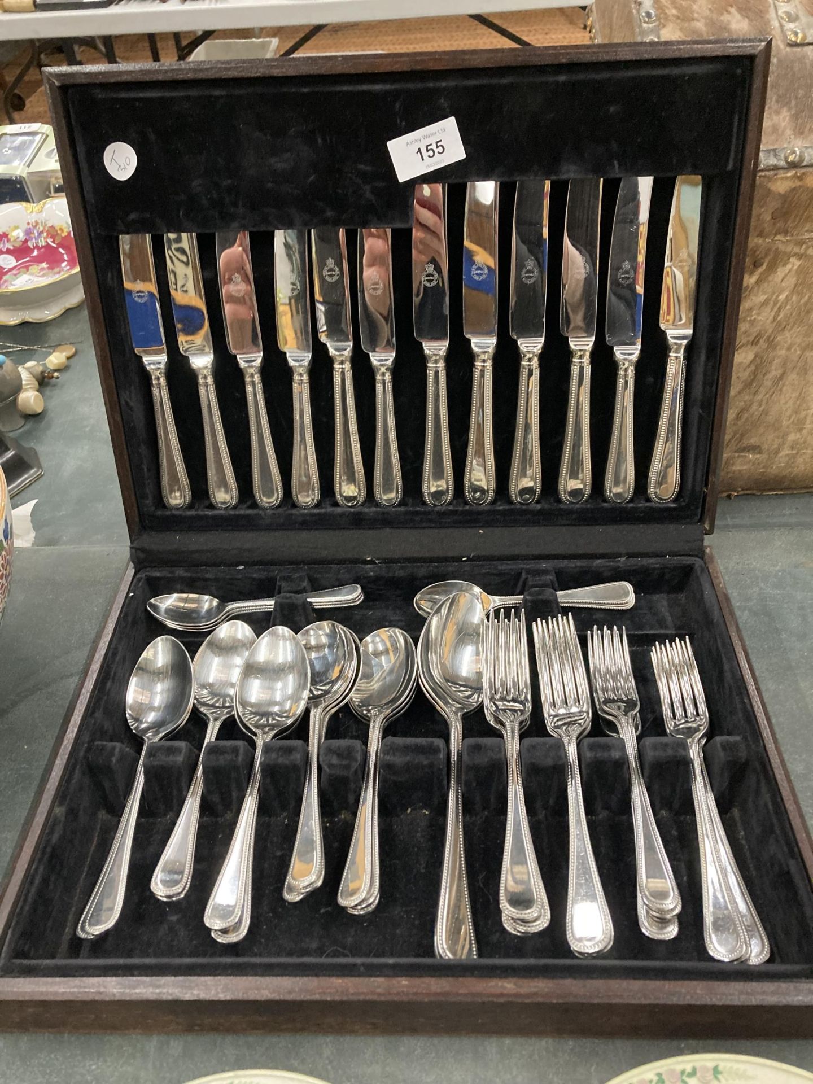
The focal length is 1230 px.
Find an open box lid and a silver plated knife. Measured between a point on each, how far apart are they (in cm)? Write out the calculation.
Open box lid: at (354, 181), depth ~ 70.4 cm
Silver plated knife: at (626, 326), depth ~ 75.3 cm
Difference in the image plane ~ 18.0 cm
Depth difference = 75.3 - 70.4 = 4.9 cm
Distance = sqrt(difference in the image plane**2 + depth difference**2) = sqrt(18.0**2 + 4.9**2) = 18.7 cm
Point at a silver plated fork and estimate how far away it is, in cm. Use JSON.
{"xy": [572, 728], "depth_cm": 70.1}
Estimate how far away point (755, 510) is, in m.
0.93
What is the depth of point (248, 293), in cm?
74.7
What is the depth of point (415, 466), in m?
0.81
